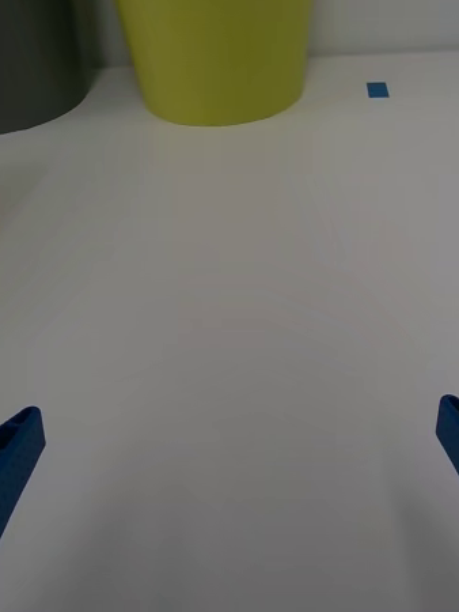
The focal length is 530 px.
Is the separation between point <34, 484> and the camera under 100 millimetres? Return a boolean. False
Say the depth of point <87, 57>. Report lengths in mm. 599 millimetres
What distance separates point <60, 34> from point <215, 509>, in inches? 17.9 inches
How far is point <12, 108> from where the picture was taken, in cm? 47.9 centimetres
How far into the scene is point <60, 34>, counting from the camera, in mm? 481 millimetres
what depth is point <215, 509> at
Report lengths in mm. 214 millimetres
